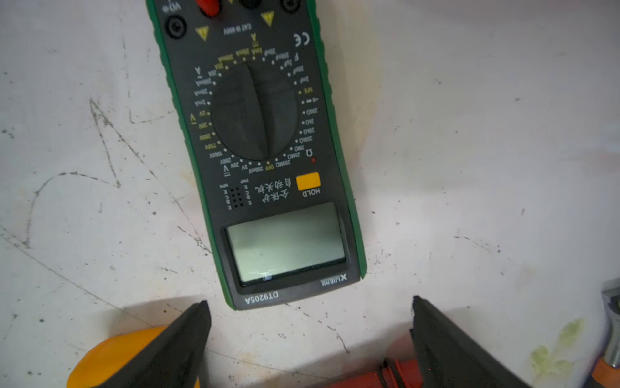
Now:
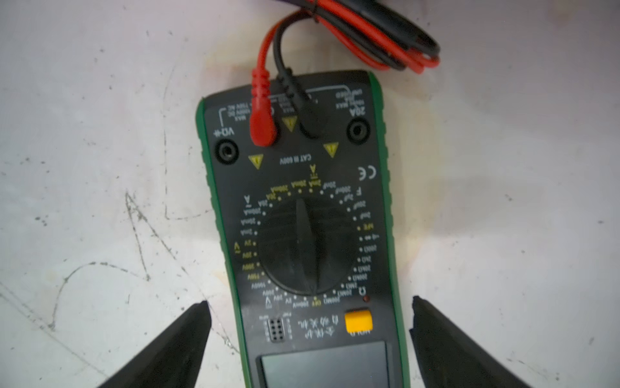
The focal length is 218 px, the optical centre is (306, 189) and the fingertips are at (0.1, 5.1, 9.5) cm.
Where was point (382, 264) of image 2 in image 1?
[324, 125]
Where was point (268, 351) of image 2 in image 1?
[231, 220]
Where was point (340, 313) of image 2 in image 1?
[292, 175]
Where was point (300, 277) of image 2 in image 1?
[252, 142]
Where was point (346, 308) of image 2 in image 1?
[297, 170]
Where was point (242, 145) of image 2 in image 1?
[189, 19]
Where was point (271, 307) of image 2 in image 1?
[229, 175]
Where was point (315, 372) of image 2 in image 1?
[276, 238]
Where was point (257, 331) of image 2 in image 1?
[219, 201]
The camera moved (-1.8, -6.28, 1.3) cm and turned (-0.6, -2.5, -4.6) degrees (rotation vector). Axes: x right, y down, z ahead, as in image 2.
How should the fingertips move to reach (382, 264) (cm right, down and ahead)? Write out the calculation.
Same point in image 1: (324, 125)
Lens distortion: small
Corrected for the turn = (324, 125) rotated by (0.6, 2.5, 4.6) degrees = (339, 124)
Shift in y = 124 - 264 = -140 px
Pixels from centre = 124 - 189 = -65 px
Depth = (focal length · move down - pixels from centre · move ahead) / shift = (218 · (-6.28) - (-65) · 1.3) / (-140) = (-1369.04 - (-84.5)) / (-140) = -1284.54 / (-140) = 9.2 cm
Right of the camera ≈ 3.2 cm
Down from the camera ≈ 3.0 cm
Offset = (right, down, depth) - fingertips = (3.2, 3.0, 9.2) - (0.1, 5.1, 9.5) = (3.1, -2.1, -0.3) cm
If I closed now, would that point be between the fingertips? no
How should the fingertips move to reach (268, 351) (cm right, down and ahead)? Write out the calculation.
Same point in image 1: (231, 220)
Lens distortion: small
Corrected for the turn = (231, 220) rotated by (0.6, 2.5, 4.6) degrees = (239, 212)
Shift in y = 212 - 351 = -139 px
Pixels from centre = 212 - 189 = 23 px
Depth = (focal length · move down - pixels from centre · move ahead) / shift = (218 · (-6.28) - 23 · 1.3) / (-139) = (-1369.04 - 29.9) / (-139) = -1398.94 / (-139) = 10.1 cm
Right of the camera ≈ -1.8 cm
Down from the camera ≈ 7.0 cm
Offset = (right, down, depth) - fingertips = (-1.8, 7.0, 10.1) - (0.1, 5.1, 9.5) = (-1.9, 1.9, 0.6) cm
If I closed now, would that point be between the fingertips? no
